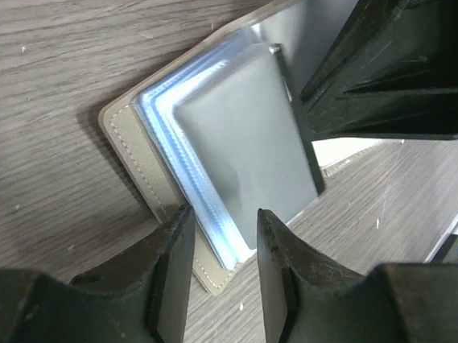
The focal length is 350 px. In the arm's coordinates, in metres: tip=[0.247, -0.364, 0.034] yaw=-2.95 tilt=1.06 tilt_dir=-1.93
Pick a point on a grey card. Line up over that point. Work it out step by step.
Grey card: at (244, 132)
Where the gripper would land: (216, 214)
Error right in the image ≈ 0.008 m
Error up in the image ≈ 0.035 m
Image right, in the arm's axes = (cos(yaw), sin(yaw)) = (cos(-2.95), sin(-2.95)) = (-0.982, -0.190)
Image up, in the arm's axes = (-sin(yaw), cos(yaw)) = (0.190, -0.982)
Move = error right × image right + error up × image up = 0.008 × (-0.982, -0.190) + 0.035 × (0.190, -0.982) = (-0.001, -0.036) m
Target = tip + move = (0.247, -0.364) + (-0.001, -0.036) = (0.246, -0.400) m
Distance to move = √((-0.001)² + (-0.036)²) = 0.036 m
Lined up to begin with (within 0.02 m)? 0.036 ≥ 0.02, so no
